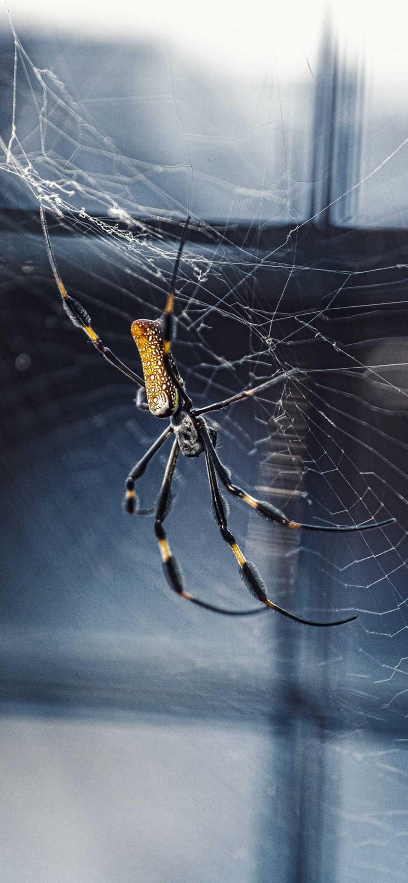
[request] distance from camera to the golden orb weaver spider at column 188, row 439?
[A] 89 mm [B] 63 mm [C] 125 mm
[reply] [C]
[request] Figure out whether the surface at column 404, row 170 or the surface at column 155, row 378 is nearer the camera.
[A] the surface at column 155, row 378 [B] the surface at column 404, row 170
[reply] [A]
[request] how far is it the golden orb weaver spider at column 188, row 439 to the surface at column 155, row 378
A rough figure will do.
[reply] 20 mm
